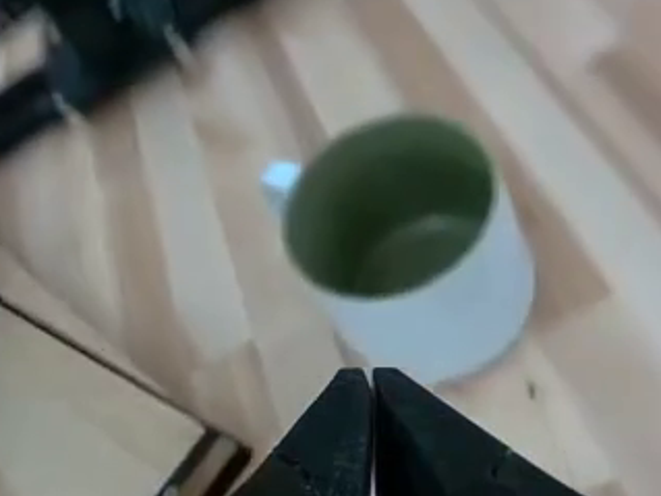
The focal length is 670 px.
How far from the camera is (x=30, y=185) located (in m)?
0.542

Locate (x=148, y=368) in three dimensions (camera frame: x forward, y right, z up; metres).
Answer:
(0.392, -0.108, -0.072)

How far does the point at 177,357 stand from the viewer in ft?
1.271

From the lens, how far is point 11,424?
349 millimetres

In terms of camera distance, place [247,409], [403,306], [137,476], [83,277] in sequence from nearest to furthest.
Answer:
[403,306], [137,476], [247,409], [83,277]

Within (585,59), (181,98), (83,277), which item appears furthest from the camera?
(181,98)

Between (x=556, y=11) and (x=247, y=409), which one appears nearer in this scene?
(x=247, y=409)

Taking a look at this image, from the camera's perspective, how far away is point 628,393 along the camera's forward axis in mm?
283

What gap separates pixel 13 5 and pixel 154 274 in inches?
9.50

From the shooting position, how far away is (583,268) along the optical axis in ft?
1.056

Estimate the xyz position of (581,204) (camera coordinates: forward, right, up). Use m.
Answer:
(0.341, 0.125, 0.021)

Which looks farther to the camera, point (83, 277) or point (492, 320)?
point (83, 277)

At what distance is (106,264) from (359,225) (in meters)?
0.206

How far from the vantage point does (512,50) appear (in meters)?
0.416

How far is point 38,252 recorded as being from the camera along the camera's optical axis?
490 mm

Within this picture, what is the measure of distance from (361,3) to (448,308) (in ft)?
0.988

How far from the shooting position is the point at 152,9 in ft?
1.804

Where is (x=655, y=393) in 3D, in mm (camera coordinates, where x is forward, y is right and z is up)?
(279, 135, -60)

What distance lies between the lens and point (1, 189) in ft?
1.820

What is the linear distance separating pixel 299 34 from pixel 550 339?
0.308 metres

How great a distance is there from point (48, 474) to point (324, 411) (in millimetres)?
288

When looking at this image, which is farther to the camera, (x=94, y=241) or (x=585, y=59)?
(x=94, y=241)

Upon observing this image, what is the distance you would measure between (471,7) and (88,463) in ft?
1.185
